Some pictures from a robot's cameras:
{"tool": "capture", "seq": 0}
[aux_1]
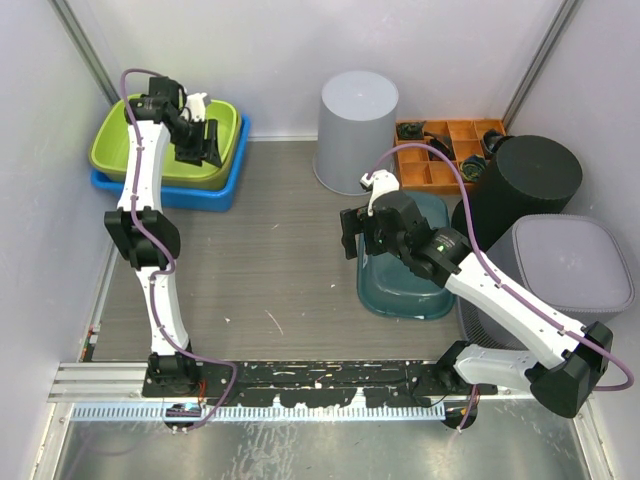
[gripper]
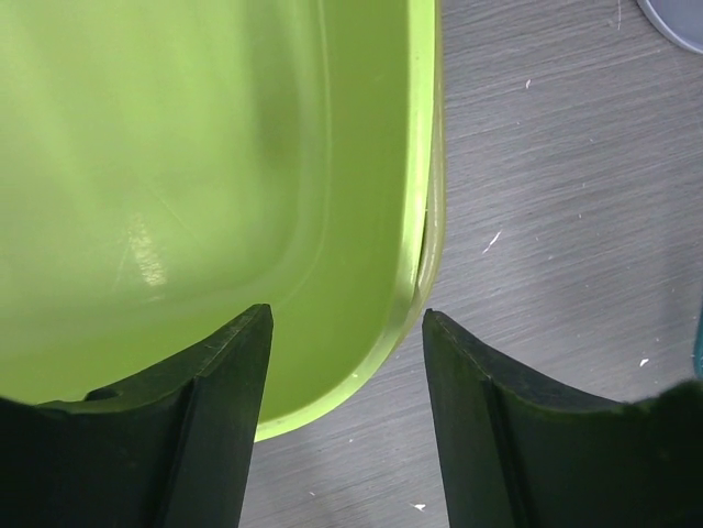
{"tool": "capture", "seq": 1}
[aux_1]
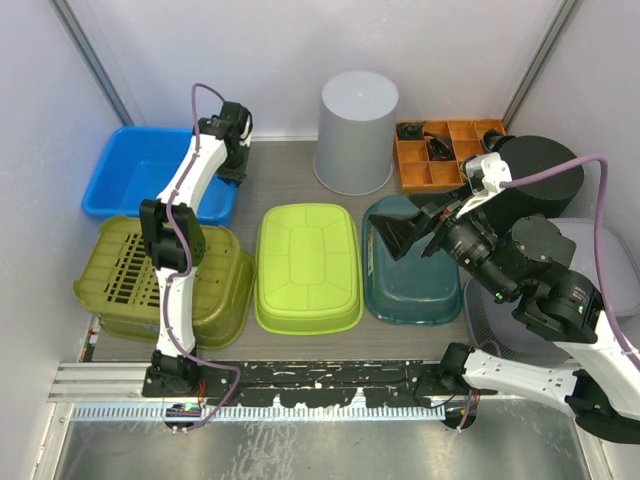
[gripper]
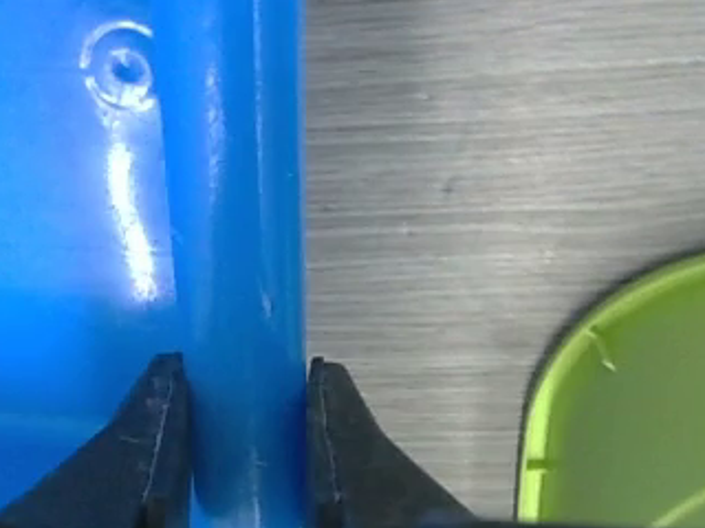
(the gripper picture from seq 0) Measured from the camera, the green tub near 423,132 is 126mm away.
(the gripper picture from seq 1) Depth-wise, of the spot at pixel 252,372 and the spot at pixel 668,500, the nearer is the spot at pixel 252,372.
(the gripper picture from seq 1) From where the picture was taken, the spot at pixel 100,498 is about 84mm away.
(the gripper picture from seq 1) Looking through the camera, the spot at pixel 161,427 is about 106mm away.
